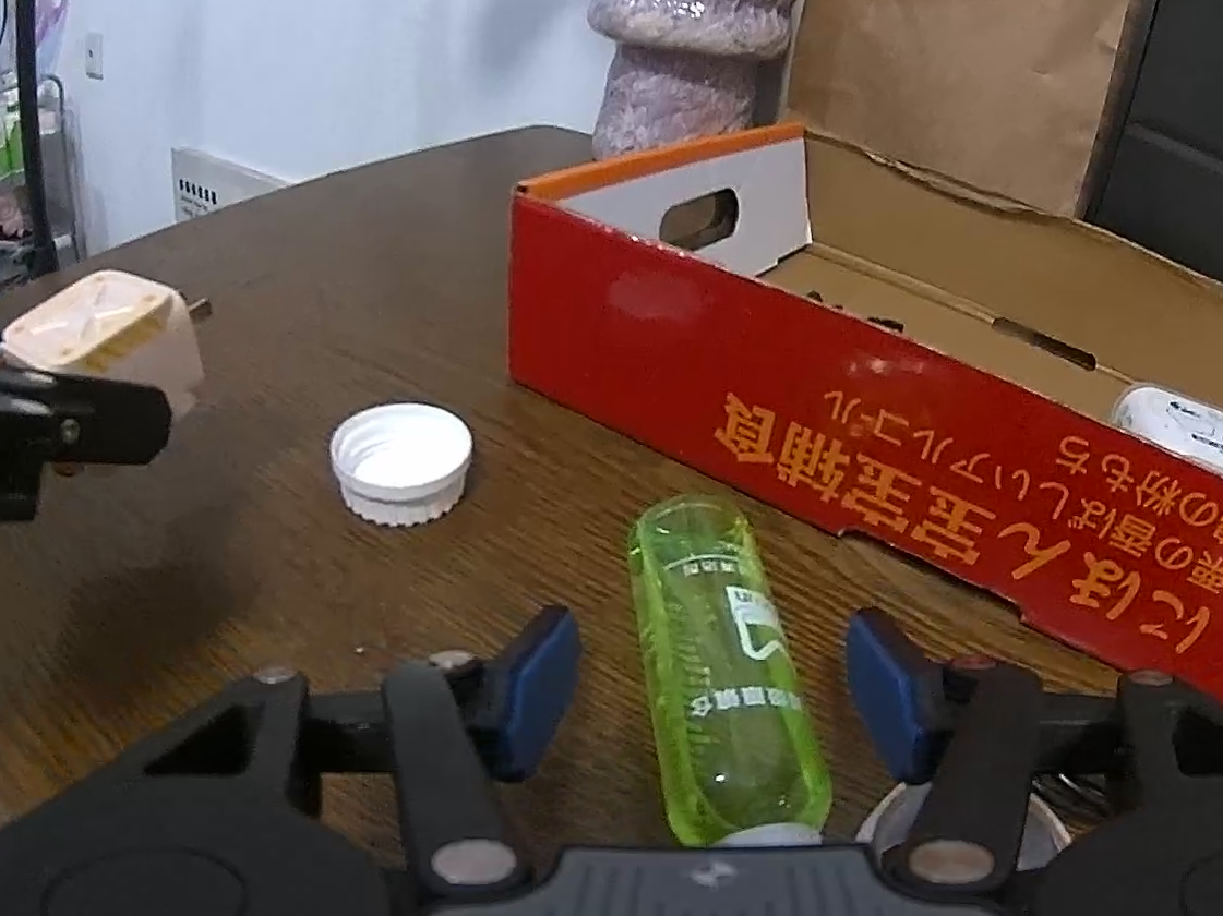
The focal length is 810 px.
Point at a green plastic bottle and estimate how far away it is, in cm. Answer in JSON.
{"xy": [742, 764], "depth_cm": 13.9}
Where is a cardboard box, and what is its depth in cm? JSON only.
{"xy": [899, 357], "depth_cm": 20.6}
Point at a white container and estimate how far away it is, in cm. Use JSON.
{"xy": [1196, 430], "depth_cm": 25.6}
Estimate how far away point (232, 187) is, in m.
0.93
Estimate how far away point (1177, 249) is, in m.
0.38
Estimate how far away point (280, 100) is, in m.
0.83
